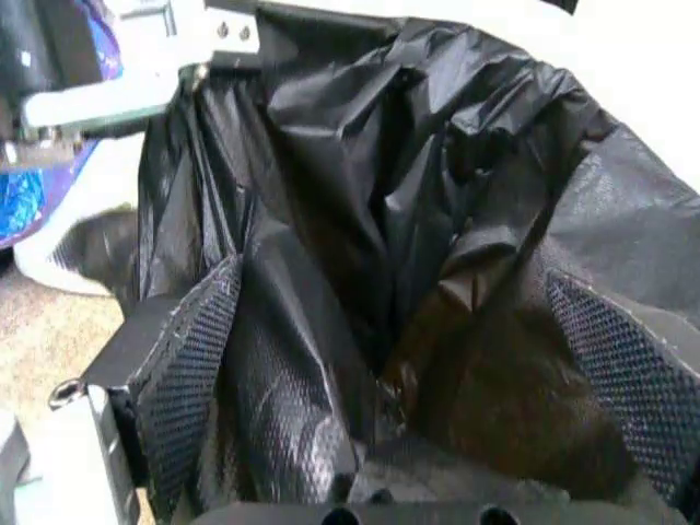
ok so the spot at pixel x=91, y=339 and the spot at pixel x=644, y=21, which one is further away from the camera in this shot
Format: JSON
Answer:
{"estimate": "spot at pixel x=91, y=339"}
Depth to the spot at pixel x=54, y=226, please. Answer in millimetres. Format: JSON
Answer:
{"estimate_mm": 403}
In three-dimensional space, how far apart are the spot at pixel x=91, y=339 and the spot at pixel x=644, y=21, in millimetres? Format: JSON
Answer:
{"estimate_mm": 643}
